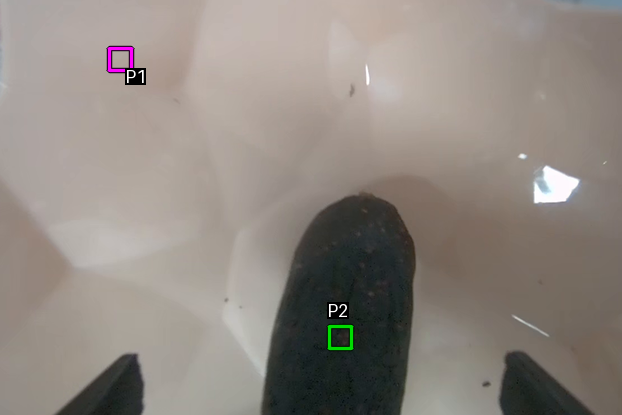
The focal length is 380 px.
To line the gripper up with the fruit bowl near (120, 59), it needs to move 6.0 centimeters left.
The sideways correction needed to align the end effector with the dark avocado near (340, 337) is 0.6 centimeters right.
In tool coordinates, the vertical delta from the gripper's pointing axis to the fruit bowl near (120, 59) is 6.1 centimeters up.
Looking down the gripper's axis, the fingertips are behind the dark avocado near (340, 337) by 1.4 centimeters.
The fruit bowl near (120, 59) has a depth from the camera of 11.4 centimeters.
